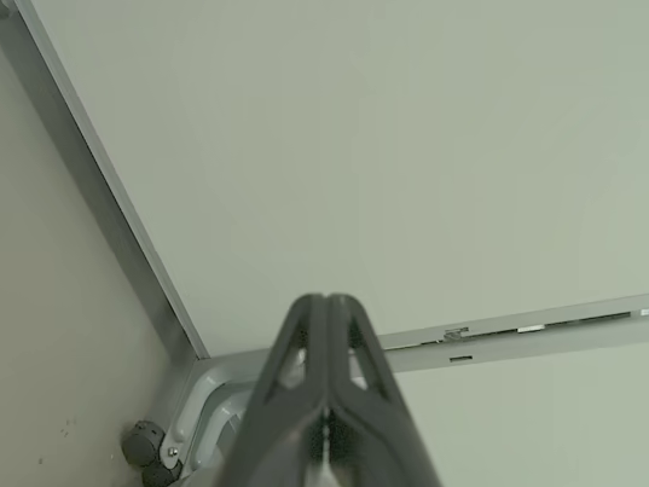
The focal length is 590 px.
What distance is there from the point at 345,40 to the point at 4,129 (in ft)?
1.428

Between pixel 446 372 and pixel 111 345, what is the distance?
51.3 centimetres

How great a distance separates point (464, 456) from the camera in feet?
3.306

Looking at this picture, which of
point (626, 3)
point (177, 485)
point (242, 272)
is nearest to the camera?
point (626, 3)

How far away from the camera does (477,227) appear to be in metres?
0.804

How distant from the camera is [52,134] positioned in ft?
2.691

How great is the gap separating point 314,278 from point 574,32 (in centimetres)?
45.2

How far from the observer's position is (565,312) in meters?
0.862

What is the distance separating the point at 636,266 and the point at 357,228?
383mm

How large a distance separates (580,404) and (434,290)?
313 millimetres

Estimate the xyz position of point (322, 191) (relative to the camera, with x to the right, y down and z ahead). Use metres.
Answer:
(-0.003, -0.069, 0.799)

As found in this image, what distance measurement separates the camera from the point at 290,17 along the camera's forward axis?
689 mm

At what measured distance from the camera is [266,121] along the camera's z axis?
2.472 ft

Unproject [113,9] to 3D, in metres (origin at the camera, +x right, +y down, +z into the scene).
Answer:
(-0.249, -0.277, 0.702)

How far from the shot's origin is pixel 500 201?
77.9 centimetres

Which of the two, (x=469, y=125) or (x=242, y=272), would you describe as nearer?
(x=469, y=125)

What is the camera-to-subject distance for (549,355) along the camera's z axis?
884mm

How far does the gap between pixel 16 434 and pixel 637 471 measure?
961 mm

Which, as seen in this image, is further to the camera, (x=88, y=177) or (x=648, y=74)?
(x=88, y=177)

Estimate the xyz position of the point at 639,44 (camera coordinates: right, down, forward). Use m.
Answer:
(0.347, -0.219, 0.664)

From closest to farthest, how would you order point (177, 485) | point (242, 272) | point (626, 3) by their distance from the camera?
point (626, 3) → point (177, 485) → point (242, 272)

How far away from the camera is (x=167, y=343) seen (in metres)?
1.003

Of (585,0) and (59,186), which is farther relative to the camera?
(59,186)
